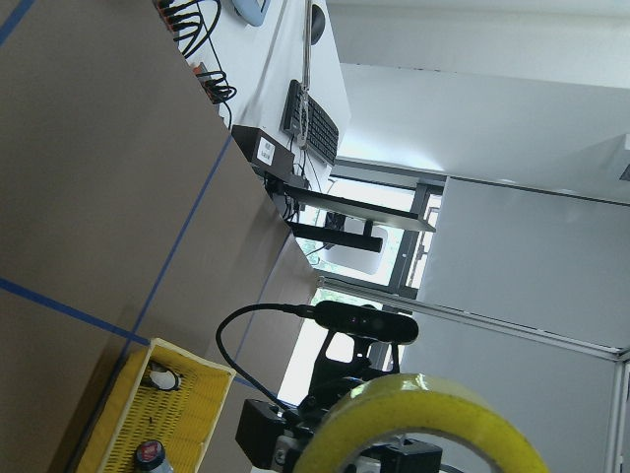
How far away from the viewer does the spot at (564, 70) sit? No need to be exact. Approximately 2.08 metres.
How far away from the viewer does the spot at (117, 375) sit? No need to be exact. Approximately 0.70 metres.
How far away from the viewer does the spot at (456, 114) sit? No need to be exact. Approximately 2.50 metres.
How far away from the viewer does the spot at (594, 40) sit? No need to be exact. Approximately 2.09 metres.
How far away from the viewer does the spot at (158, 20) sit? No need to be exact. Approximately 0.63 metres.
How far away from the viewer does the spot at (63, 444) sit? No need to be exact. Approximately 0.63 metres.
